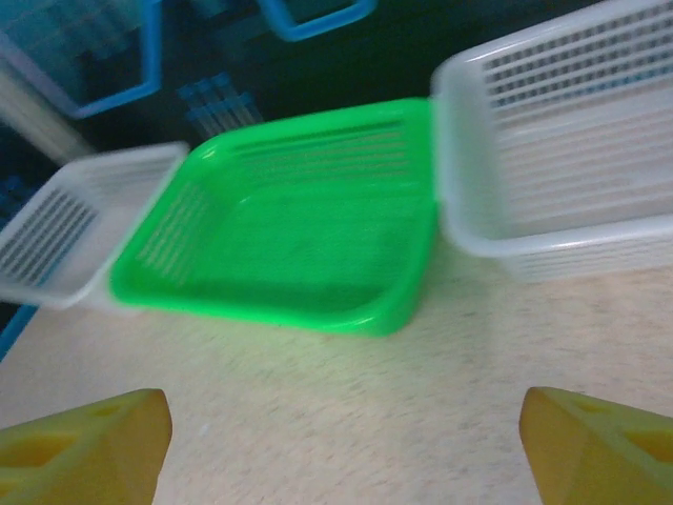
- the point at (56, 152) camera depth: 79.8 cm
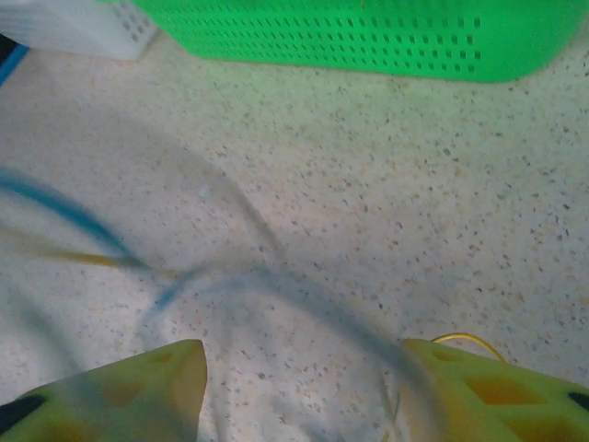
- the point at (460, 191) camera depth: 19.3 cm
